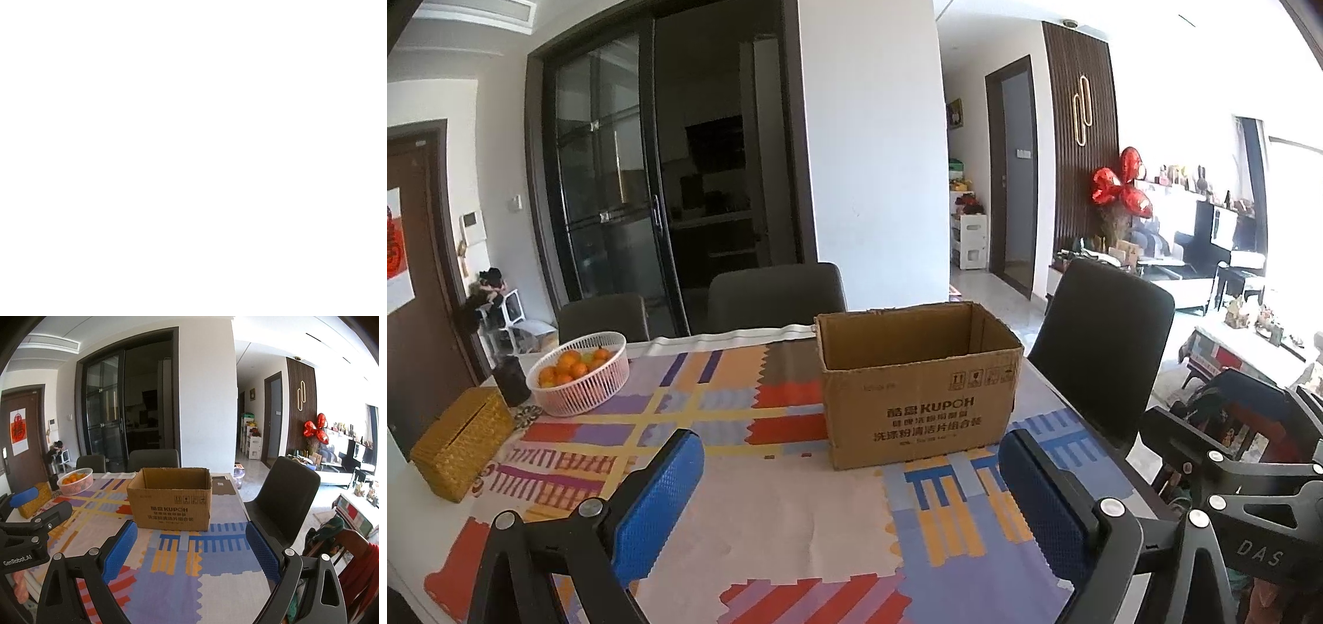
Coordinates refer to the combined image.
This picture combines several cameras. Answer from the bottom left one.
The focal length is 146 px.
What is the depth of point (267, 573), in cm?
7.1
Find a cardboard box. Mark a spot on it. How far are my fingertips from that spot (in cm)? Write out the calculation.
Where the fingertips would meet: pixel (192, 519), depth ≈ 12.9 cm
Cardboard box: pixel (172, 503), depth ≈ 38.1 cm
Forward = object depth - fingertip depth = 38.1 - 12.9 = 25.2 cm
Right of the fingertips ≈ -5.3 cm
Down from the fingertips ≈ 2.7 cm
Distance = sqrt(forward^2 + right^2 + down^2) = sqrt(25.2^2 + (-5.3)^2 + 2.7^2) = 25.9 cm
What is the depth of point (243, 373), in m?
2.92
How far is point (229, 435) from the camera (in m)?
1.47
